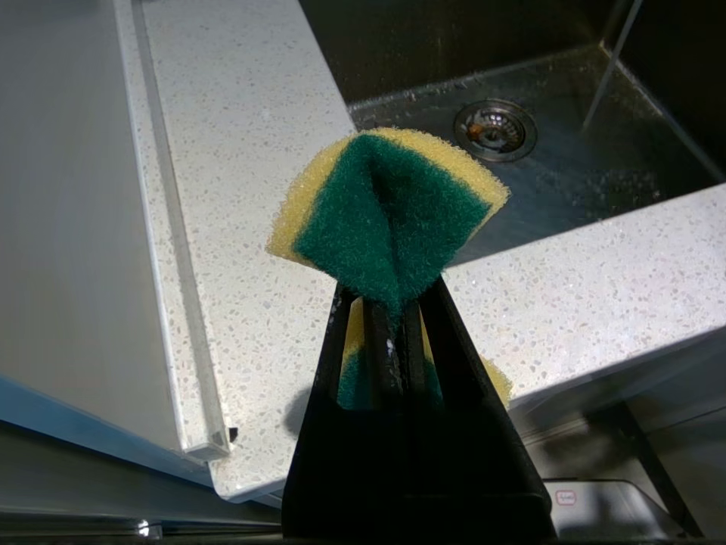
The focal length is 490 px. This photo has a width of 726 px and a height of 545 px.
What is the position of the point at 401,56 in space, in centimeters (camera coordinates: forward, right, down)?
(67.6, 5.3, -29.3)

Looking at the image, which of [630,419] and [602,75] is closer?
[602,75]

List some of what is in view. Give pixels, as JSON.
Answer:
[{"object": "sponge", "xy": [387, 209]}]

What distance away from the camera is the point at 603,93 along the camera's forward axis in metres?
0.75

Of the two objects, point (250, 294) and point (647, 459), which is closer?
point (250, 294)

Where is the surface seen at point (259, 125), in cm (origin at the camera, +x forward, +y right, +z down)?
(39.2, -8.2, -11.7)

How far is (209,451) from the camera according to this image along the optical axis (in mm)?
267

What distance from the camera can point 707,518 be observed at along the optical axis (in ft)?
2.94

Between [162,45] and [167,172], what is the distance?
148mm

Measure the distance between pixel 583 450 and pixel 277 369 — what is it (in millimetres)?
924

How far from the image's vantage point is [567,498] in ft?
2.73

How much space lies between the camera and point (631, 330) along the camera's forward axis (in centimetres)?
32.4

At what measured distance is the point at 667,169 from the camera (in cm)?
68.1

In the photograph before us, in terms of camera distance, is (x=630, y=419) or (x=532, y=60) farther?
(x=630, y=419)

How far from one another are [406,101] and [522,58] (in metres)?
0.19

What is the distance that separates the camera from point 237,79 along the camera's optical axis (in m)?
0.41

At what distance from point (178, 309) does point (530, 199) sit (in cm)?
50.1

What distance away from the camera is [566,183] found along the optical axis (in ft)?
2.19
